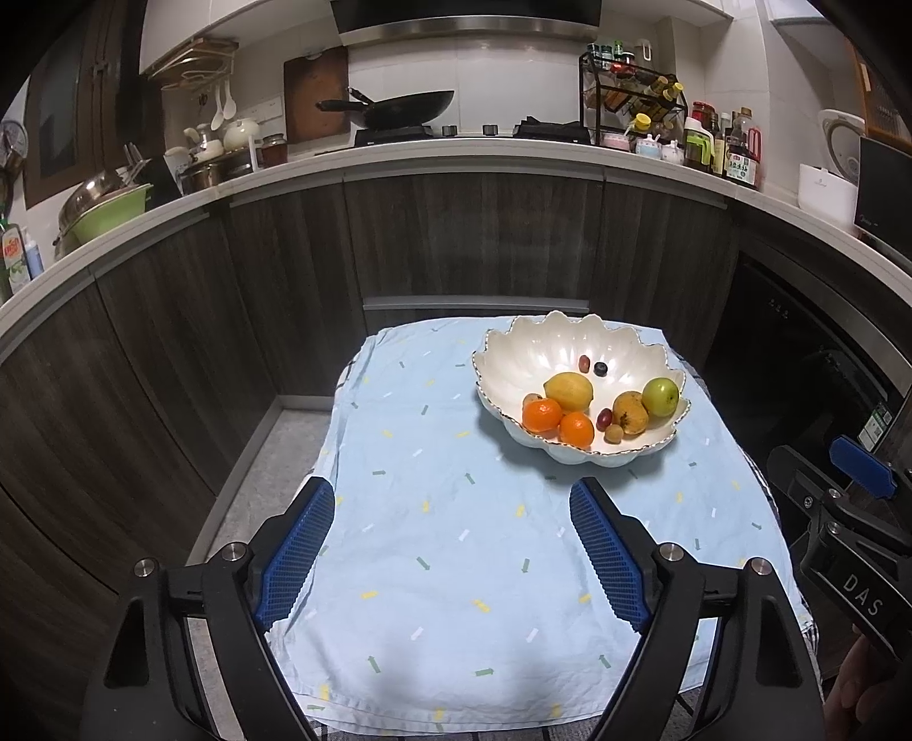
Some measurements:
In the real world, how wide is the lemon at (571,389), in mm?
57 mm.
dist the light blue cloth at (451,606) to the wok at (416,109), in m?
1.048 m.
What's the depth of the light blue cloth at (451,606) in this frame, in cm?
25.7 cm.
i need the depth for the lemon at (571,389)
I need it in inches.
15.7 in.
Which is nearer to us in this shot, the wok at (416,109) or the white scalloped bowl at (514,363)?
The white scalloped bowl.
